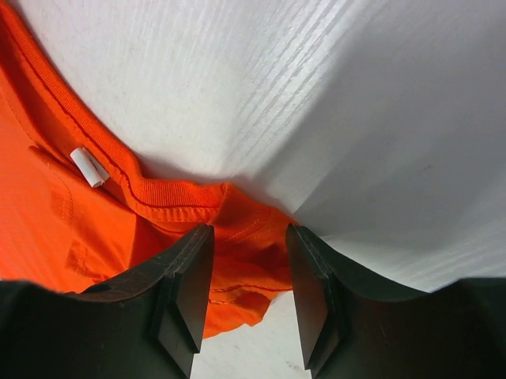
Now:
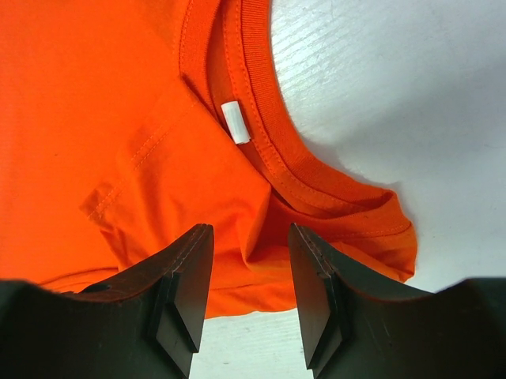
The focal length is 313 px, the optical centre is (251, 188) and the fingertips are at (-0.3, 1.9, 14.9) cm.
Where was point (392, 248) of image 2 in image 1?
[269, 243]
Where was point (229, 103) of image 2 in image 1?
[75, 151]
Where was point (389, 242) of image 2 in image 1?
[260, 237]
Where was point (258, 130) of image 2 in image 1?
[108, 166]
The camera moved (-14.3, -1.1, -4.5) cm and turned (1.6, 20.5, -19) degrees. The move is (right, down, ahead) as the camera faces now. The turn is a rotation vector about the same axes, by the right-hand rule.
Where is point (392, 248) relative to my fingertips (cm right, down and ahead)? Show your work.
Same point in image 1: (269, 243)
Lens distortion: small
Corrected for the turn = (269, 243) rotated by (-1.6, -20.5, 19) degrees = (134, 239)
Shift in x = 134 − 392 = -258 px
Pixels from centre = 134 − 251 = -117 px
Depth = (focal length × move right − pixels from centre × move ahead) ÷ shift = (313 × (-14.3) − (-117) × (-4.5)) ÷ (-258) = (-4475.9 − 526.5) ÷ (-258) = -5002.4 ÷ (-258) = 19.4 cm
Right of the camera = (x − centre x) × depth ÷ focal length = (392 − 251) × 19.4 ÷ 313 = 8.7 cm
Down from the camera = (y − centre y) × depth ÷ focal length = (248 − 188) × 19.4 ÷ 313 = 3.7 cm
Offset = (right, down, depth) − fingertips = (8.7, 3.7, 19.4) − (-0.3, 1.9, 14.9) = (9.0, 1.8, 4.5) cm
Would closing now pinch that exact spot? no
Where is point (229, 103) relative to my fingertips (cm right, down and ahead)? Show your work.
Same point in image 1: (75, 151)
Lens distortion: small
Corrected for the turn = (75, 151) rotated by (-1.6, -20.5, 19) degrees = (-83, 53)
Shift in x = -83 − 229 = -312 px
Pixels from centre = -83 − 251 = -334 px
Depth = (focal length × move right − pixels from centre × move ahead) ÷ shift = (313 × (-14.3) − (-334) × (-4.5)) ÷ (-312) = (-4475.9 − 1503) ÷ (-312) = -5978.9 ÷ (-312) = 19.2 cm
Right of the camera = (x − centre x) × depth ÷ focal length = (229 − 251) × 19.2 ÷ 313 = -1.3 cm
Down from the camera = (y − centre y) × depth ÷ focal length = (103 − 188) × 19.2 ÷ 313 = -5.2 cm
Offset = (right, down, depth) − fingertips = (-1.3, -5.2, 19.2) − (-0.3, 1.9, 14.9) = (-1.0, -7.1, 4.3) cm
Would closing now pinch that exact spot? no
